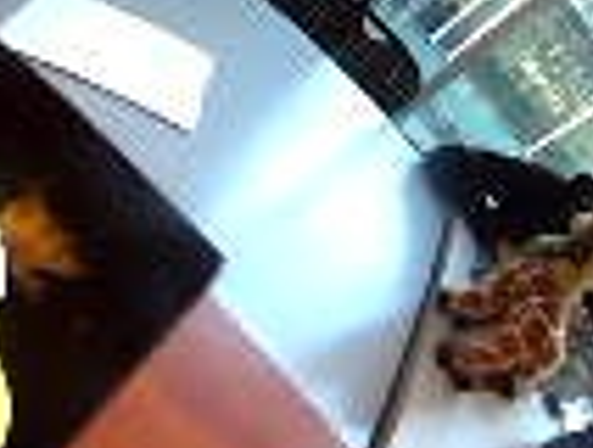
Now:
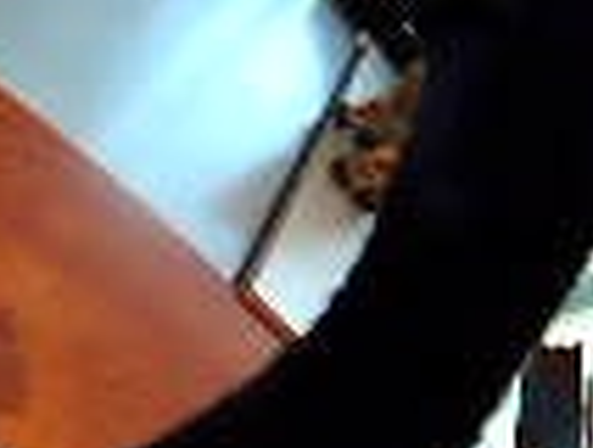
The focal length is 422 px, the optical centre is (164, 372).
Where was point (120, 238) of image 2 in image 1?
[280, 422]
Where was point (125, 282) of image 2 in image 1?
out of view
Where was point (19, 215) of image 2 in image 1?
[204, 398]
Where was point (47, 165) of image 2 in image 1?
[225, 352]
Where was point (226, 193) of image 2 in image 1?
[356, 378]
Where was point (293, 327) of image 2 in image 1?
out of view
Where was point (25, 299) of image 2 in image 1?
out of view
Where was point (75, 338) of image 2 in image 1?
out of view
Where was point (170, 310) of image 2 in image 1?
out of view
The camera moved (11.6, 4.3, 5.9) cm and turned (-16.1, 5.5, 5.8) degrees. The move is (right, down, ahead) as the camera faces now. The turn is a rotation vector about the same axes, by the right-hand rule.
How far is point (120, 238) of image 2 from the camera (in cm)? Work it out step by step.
Same point in image 1: (280, 422)
Lens distortion: small
Corrected for the turn = (280, 422) rotated by (16.1, -5.5, -5.8) degrees = (237, 293)
Disparity in x = 237 - 120 = 117 px
Pixels from centre = 237 - 164 = 73 px
Depth = (focal length * move right - pixels from centre * move ahead) / disparity = (422 * 11.6 - 73 * 5.9) / 117 = (4895.2 - 430.7) / 117 = 4464.5 / 117 = 38.2 cm
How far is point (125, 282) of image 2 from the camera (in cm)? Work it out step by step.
Same point in image 1: out of view, so can't triangulate
Depth by eye ~ 37.1 cm
